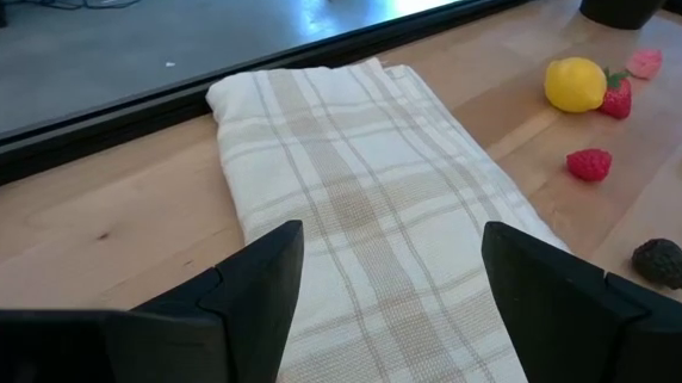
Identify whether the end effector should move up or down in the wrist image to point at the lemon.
up
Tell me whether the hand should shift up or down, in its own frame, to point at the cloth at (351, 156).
down
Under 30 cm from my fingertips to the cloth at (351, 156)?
yes
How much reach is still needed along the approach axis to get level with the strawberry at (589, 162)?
about 16.2 cm
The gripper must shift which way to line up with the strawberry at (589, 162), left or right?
right
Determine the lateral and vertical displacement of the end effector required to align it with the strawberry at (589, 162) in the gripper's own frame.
right by 15.9 cm, down by 3.2 cm
